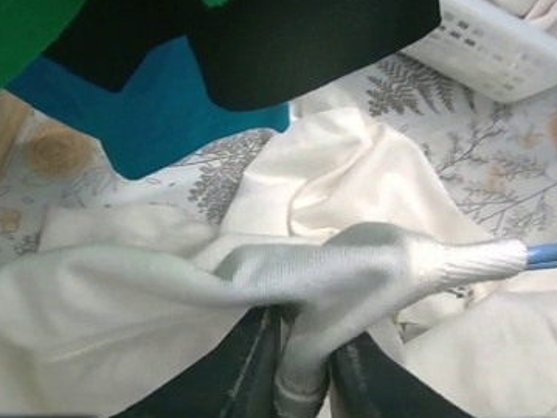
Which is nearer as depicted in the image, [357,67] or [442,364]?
[357,67]

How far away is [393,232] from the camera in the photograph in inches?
4.79

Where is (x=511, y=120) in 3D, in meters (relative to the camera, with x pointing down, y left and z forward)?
(-0.065, -0.173, 0.446)

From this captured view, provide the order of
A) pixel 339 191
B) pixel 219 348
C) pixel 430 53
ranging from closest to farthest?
1. pixel 219 348
2. pixel 339 191
3. pixel 430 53

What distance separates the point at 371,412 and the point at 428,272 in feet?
0.143

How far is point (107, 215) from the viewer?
36.4cm

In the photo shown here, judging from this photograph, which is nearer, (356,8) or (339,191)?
(356,8)

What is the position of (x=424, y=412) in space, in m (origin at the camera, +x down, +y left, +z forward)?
(0.027, -0.020, 0.079)

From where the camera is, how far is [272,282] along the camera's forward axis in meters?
0.123

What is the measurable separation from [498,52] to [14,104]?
28.8 cm

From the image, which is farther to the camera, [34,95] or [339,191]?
[339,191]

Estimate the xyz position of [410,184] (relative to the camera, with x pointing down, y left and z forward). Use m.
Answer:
(-0.015, -0.081, 0.373)

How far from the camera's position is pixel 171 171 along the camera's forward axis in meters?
0.383

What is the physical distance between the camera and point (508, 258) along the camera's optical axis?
118 mm

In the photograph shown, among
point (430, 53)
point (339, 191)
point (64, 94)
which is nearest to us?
point (64, 94)

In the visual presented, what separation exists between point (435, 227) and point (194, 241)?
0.146 m

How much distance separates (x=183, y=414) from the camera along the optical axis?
0.262ft

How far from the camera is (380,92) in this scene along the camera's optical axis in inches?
17.07

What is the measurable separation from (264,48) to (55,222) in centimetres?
23.9

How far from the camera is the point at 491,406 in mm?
273

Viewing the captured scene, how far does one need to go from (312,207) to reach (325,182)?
18mm

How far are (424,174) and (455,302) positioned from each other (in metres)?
0.093

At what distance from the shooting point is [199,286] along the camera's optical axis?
13.7 cm
